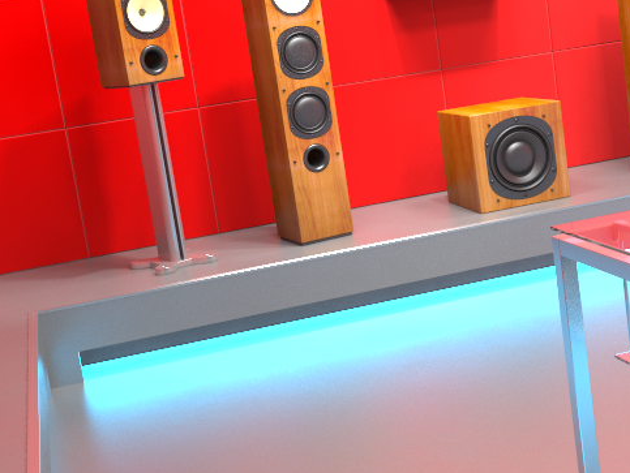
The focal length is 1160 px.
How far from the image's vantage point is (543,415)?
2.82m

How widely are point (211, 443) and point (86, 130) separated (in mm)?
1775

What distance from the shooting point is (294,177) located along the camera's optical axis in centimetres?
403

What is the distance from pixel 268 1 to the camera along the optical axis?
3.91 metres

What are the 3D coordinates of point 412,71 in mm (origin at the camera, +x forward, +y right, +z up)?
(4658, 397, 672)

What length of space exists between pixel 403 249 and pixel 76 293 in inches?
43.0

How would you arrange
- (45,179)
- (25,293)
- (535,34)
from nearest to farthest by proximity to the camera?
(25,293) → (45,179) → (535,34)

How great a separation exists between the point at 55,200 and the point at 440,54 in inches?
63.8

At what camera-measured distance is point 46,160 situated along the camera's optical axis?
4.38 m

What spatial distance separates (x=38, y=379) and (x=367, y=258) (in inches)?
52.5

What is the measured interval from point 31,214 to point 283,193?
98cm

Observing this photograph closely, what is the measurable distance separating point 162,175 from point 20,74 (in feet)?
2.49

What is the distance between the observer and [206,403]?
131 inches

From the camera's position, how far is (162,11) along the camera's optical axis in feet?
12.7

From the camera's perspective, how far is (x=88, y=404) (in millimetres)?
3498

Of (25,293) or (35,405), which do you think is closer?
(35,405)

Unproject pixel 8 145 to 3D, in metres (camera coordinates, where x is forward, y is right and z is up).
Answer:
(4.34, -1.12, 0.34)

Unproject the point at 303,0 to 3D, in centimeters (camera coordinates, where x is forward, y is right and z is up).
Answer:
(397, -4, 81)

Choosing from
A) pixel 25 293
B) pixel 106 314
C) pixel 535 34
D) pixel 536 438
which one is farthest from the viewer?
pixel 535 34

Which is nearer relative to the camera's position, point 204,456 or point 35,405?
point 35,405

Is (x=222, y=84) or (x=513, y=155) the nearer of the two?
(x=513, y=155)

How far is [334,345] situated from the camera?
3694 mm

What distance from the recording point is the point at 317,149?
4.05m
